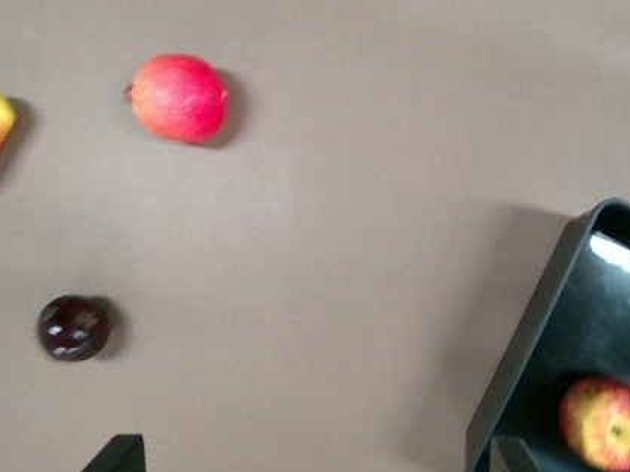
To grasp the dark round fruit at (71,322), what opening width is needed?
6.0 cm

